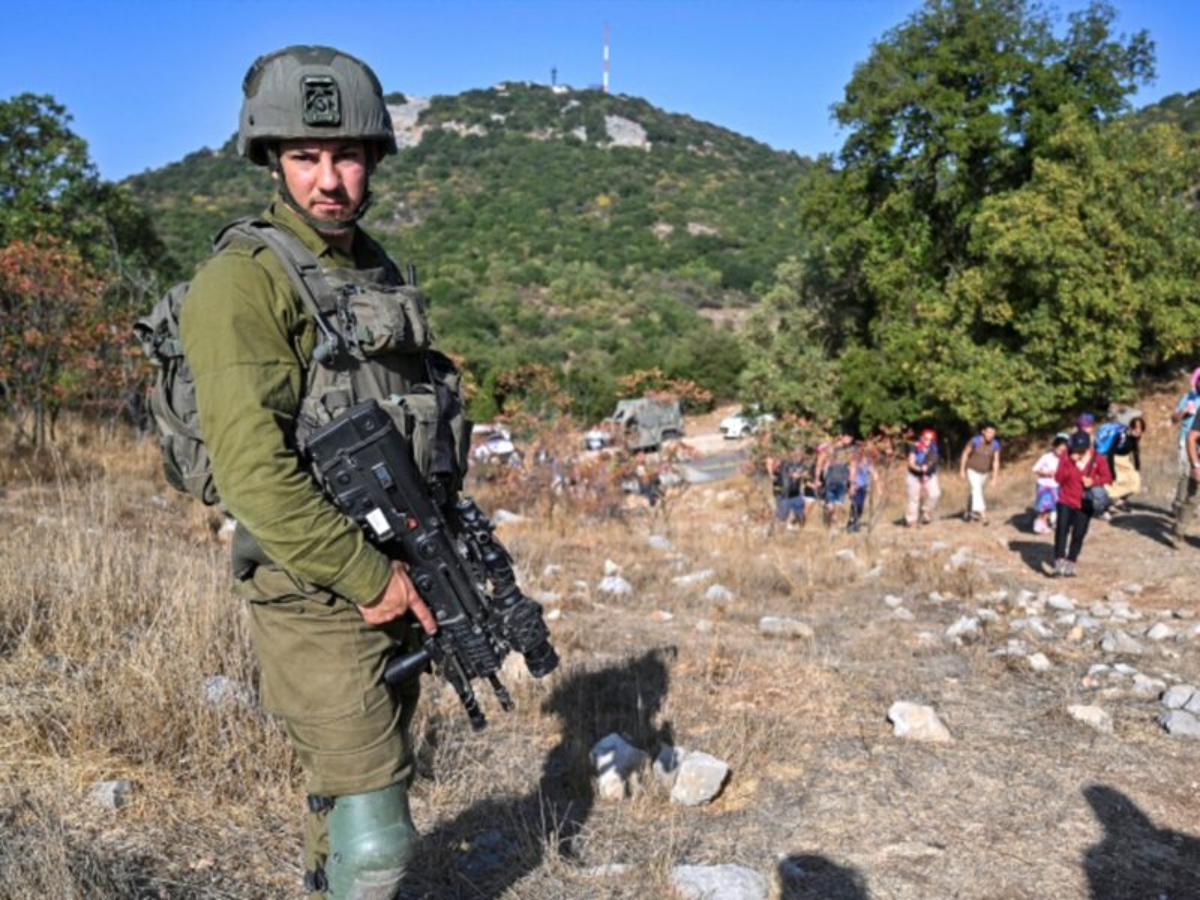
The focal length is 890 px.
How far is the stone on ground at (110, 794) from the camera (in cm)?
264.3
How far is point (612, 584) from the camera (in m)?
6.31
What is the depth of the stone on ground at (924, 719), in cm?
381.8
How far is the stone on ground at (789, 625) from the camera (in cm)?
539.8
